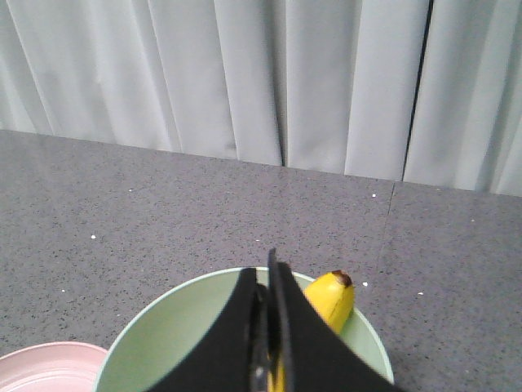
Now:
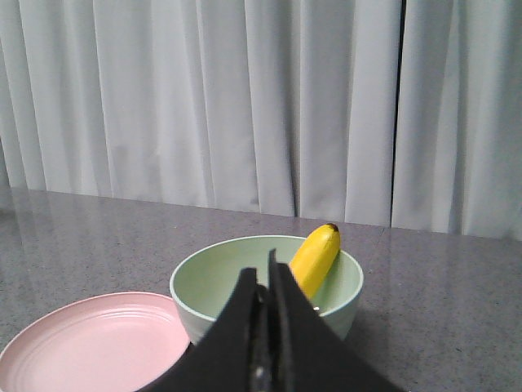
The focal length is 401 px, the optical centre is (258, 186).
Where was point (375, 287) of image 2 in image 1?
[391, 301]
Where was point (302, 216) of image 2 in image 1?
[290, 165]
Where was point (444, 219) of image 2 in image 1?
[473, 173]
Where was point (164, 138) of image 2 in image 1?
[103, 61]
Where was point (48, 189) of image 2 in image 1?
out of view
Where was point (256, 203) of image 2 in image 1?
[233, 148]
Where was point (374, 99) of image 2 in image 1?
[396, 10]
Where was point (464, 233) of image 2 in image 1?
[497, 190]
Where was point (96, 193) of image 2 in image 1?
[33, 129]
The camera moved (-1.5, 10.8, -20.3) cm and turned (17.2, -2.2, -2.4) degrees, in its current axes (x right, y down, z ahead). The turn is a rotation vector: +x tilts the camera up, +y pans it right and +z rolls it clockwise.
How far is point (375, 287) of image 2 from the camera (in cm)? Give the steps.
In image 1: (391, 301)
Lens distortion: small
Corrected for the turn = (391, 301) rotated by (-17.2, 2.2, 2.4) degrees = (422, 459)
Parallax in y = 459 − 287 = 172 px
Pixels from centre = 459 − 186 = 273 px
Depth = (focal length × move down − pixels from centre × move ahead) / parallax = (401 × 10.8 − 273 × (-20.3)) / 172 = (4330.8 − (-5541.9)) / 172 = 9872.7 / 172 = 57.4 cm
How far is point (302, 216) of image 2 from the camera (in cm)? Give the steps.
In image 1: (290, 165)
Lens distortion: small
Corrected for the turn = (290, 165) rotated by (-17.2, 2.2, 2.4) degrees = (305, 289)
Parallax in y = 289 − 216 = 73 px
Pixels from centre = 289 − 186 = 103 px
Depth = (focal length × move down − pixels from centre × move ahead) / parallax = (401 × 10.8 − 103 × (-20.3)) / 73 = (4330.8 − (-2090.9)) / 73 = 6421.7 / 73 = 88.0 cm
